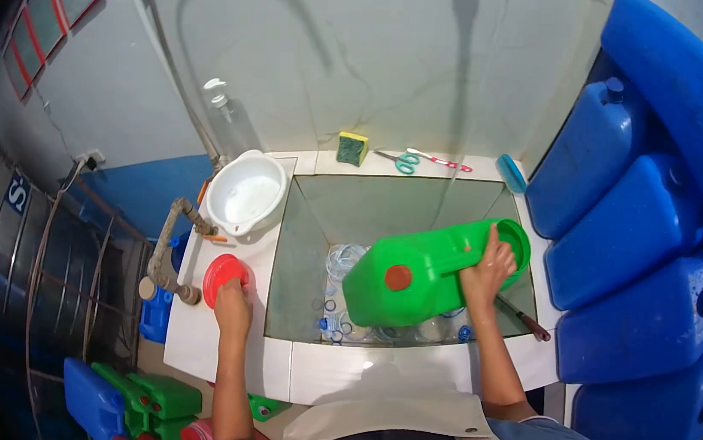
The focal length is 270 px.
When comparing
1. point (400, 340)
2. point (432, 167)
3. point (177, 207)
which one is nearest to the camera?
point (177, 207)

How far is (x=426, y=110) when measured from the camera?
1.945ft

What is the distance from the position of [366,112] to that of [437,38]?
0.249 metres

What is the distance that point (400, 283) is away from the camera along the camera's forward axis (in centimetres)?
38.5

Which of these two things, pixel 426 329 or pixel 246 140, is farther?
pixel 426 329

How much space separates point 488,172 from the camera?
0.658m

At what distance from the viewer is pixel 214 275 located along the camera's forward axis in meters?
0.539

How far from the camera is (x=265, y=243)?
589 millimetres

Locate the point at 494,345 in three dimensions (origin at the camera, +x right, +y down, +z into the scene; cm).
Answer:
(22.5, 20.5, 34.5)

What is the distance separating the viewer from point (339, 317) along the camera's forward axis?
2.825 ft

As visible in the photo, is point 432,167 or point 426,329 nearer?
point 432,167

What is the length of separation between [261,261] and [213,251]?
0.446 feet

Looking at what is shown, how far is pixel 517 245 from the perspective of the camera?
48.9cm

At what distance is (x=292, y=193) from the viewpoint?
0.675m

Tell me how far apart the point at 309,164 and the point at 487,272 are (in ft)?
1.676

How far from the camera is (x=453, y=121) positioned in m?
0.623

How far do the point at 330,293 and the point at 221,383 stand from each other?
612 millimetres

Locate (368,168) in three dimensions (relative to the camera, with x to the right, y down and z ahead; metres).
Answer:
(0.043, -0.132, 0.673)

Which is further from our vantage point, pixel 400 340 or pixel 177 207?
pixel 400 340

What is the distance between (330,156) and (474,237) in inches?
16.71

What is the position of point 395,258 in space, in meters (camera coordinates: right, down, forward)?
(0.070, 0.061, 0.414)

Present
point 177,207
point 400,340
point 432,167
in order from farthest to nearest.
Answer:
point 400,340
point 432,167
point 177,207

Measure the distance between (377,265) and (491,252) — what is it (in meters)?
0.196
